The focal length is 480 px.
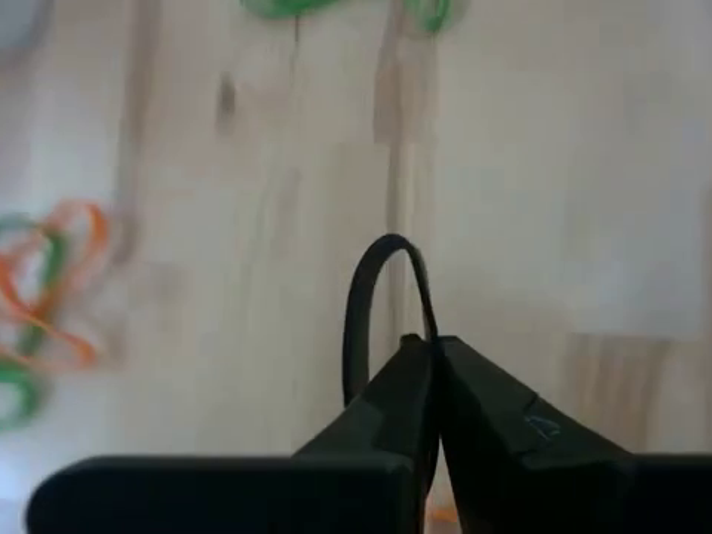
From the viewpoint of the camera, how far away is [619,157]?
15.5 cm

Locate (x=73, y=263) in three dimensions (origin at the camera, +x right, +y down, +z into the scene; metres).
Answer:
(-0.115, -0.001, 0.203)

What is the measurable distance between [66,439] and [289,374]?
97 mm

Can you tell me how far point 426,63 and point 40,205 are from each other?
0.171 meters

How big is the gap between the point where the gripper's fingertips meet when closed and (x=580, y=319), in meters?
0.071

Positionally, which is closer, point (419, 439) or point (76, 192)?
point (419, 439)

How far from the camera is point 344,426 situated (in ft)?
0.215

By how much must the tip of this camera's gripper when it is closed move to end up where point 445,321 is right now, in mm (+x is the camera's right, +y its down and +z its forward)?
(13, -1, 55)

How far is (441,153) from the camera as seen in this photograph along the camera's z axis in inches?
6.73

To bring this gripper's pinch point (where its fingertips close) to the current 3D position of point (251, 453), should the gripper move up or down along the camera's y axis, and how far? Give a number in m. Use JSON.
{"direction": "down", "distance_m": 0.047}

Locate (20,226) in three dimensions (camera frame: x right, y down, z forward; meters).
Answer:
(-0.142, -0.017, 0.214)

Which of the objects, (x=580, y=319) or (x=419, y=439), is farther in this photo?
(x=580, y=319)

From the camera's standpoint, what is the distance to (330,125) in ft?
0.601

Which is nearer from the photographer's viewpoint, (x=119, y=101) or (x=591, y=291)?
(x=591, y=291)

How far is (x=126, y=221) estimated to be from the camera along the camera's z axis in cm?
20.1

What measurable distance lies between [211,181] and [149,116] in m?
0.042

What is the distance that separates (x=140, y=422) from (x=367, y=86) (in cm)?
15.4

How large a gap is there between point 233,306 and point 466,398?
0.126 metres

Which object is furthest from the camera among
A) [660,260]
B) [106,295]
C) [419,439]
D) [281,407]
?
[106,295]

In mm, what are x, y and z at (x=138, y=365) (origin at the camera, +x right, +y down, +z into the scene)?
(-84, 38, 191)

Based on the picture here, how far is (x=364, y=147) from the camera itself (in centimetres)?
17.9

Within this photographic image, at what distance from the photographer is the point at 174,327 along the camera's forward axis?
18.9 cm

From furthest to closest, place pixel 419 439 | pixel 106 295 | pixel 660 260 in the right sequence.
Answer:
pixel 106 295 → pixel 660 260 → pixel 419 439

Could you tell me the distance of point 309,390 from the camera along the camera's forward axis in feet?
0.567

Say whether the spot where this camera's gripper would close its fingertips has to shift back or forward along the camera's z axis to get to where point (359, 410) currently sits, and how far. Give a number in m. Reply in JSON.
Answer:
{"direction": "back", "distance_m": 0.039}

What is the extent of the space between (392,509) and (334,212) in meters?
0.148

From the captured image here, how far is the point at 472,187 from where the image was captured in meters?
0.166
